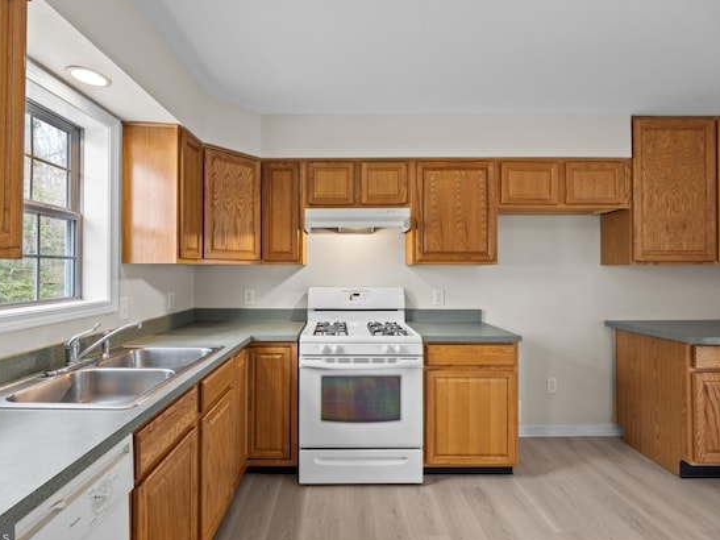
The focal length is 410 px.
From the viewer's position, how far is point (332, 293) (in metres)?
3.13

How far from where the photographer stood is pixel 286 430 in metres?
2.55

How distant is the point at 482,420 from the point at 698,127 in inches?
102

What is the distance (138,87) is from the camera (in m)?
1.78

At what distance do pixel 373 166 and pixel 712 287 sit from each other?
2.86 metres

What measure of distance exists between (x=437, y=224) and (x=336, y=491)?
1841 mm

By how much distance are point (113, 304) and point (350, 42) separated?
1.82 metres

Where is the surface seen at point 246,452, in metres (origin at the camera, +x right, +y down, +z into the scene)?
(-0.71, 1.14, 2.54)

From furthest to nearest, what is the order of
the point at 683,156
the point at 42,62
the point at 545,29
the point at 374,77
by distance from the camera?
the point at 683,156 > the point at 374,77 > the point at 545,29 > the point at 42,62

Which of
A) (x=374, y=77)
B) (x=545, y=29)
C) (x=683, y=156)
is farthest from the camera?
(x=683, y=156)

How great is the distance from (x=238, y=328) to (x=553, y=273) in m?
2.45

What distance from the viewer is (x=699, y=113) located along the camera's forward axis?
3001mm

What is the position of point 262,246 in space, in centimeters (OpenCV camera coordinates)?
(-70, -17, 291)

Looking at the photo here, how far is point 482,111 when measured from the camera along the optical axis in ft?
9.63

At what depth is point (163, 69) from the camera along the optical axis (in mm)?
1999

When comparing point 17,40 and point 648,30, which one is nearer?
point 17,40

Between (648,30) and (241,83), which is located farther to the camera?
(241,83)

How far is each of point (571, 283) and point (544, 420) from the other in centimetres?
110

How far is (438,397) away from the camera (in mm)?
2568

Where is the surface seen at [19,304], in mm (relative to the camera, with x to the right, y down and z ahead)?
(-1404, 143, 1628)

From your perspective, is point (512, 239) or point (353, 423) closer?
point (353, 423)

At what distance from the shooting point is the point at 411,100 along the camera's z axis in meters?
2.73

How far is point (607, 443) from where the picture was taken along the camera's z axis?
3150 millimetres
